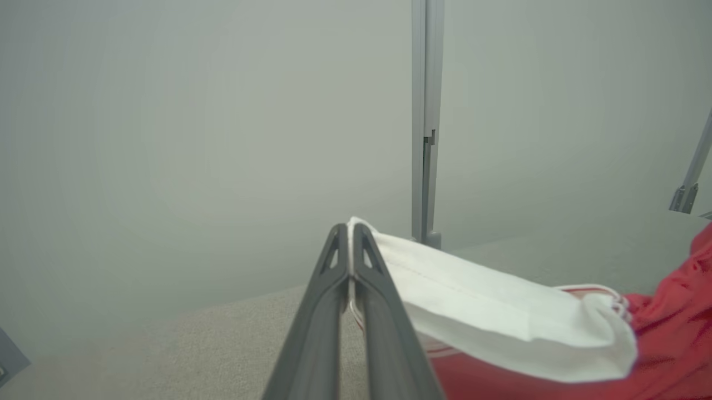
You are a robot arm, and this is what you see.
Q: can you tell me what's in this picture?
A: a grey two-fingered gripper is holding a piece of white fabric next to some red cloth, with a plain pale wall and a metal post behind.
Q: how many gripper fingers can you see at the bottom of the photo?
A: two fingers
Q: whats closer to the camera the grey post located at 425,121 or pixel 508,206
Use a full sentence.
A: Comparing the grey post located at 425,121 and pixel 508,206, the smaller distance from the camera belongs to the grey post located at 425,121.
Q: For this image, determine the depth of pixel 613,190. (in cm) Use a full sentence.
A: Looking through the camera, pixel 613,190 is about 84.4 centimeters away.
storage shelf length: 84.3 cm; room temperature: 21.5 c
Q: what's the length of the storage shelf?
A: the storage shelf is 84.3 cm long.
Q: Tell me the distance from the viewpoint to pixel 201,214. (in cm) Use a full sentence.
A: Pixel 201,214 is at a depth of 55.5 centimeters.
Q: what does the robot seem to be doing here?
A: it seems to be handling a piece of red and white fabric, maybe to fold or move it.
